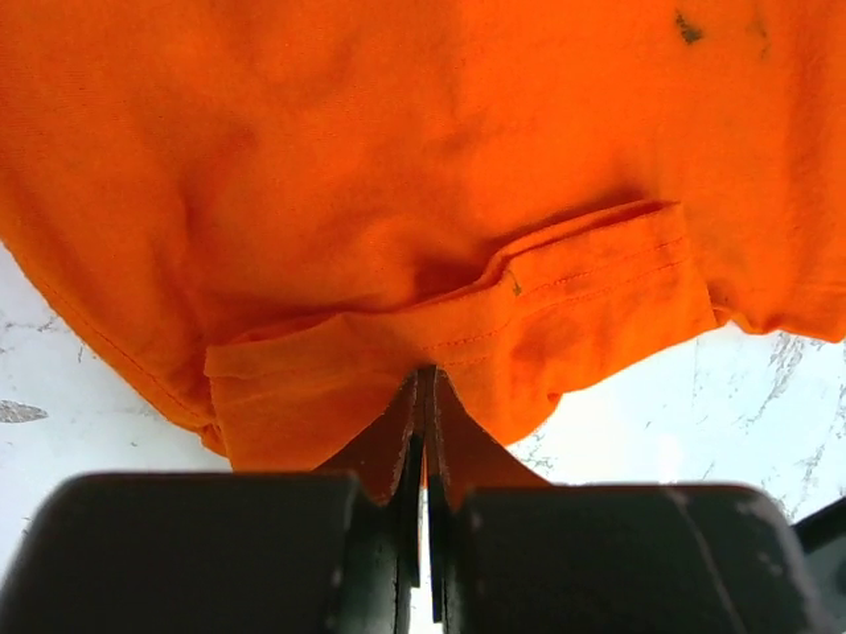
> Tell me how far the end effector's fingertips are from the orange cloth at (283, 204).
about 62 mm
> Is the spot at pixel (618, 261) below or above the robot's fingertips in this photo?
above
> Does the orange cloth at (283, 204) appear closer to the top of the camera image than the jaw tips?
yes
